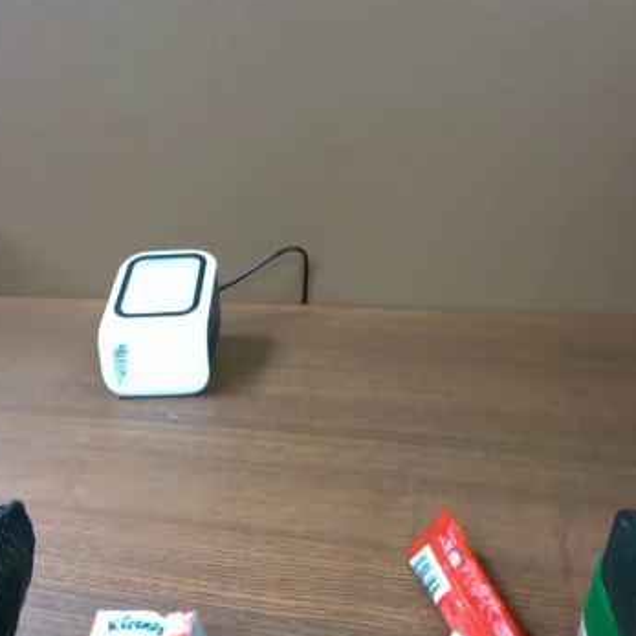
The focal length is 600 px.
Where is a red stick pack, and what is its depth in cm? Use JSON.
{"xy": [470, 581], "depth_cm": 28.6}
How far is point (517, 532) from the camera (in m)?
0.342
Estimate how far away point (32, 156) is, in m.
0.633
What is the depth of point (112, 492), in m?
0.389
